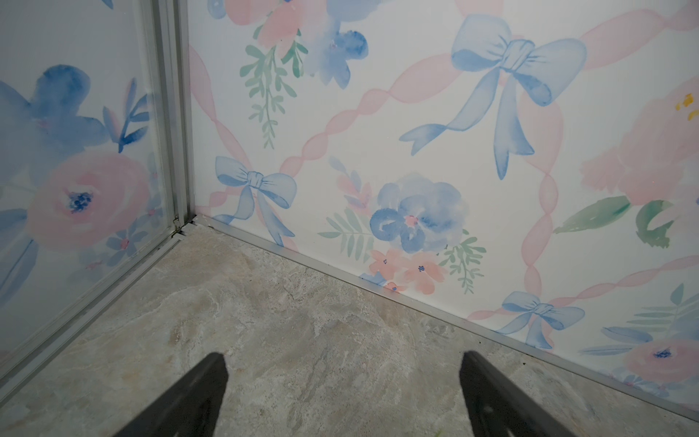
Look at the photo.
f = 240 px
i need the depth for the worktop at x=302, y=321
36.1cm.
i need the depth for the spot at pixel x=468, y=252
41.6cm.
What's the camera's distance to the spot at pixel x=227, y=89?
34.4cm.
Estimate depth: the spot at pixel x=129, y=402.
24.1cm.
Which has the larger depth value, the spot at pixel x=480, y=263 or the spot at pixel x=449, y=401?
The spot at pixel x=480, y=263.
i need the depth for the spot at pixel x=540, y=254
39.7cm.
